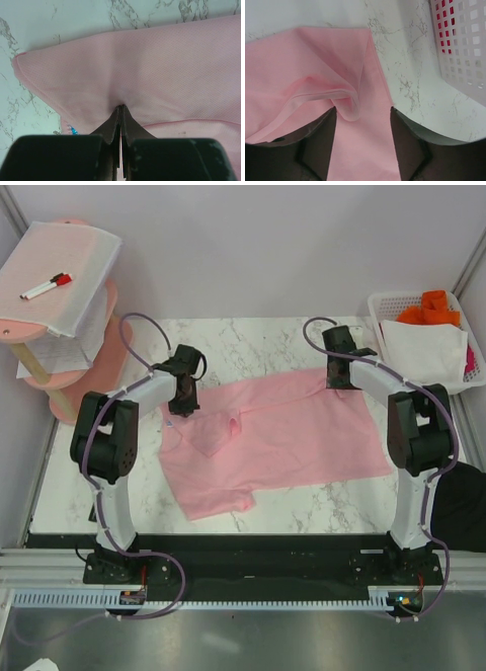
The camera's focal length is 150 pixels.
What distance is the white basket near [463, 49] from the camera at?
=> 14.5 centimeters
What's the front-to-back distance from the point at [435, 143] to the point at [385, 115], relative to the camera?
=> 14.1 centimeters
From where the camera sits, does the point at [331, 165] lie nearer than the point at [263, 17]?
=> Nope
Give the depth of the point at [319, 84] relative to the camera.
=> 17.2 centimeters
